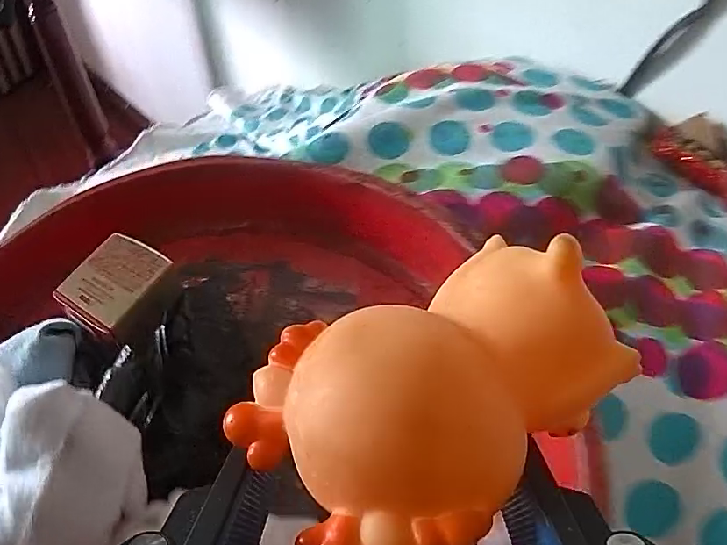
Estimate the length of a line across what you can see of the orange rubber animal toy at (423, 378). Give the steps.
True size: about 4.3 cm
Opposite edges: (384, 305), (495, 514)
Apparent size = sqrt((495 - 384)^2 + (514 - 305)^2) = 237 px
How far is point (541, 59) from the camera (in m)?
0.366
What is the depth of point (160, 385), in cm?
18.8
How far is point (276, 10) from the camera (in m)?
0.586
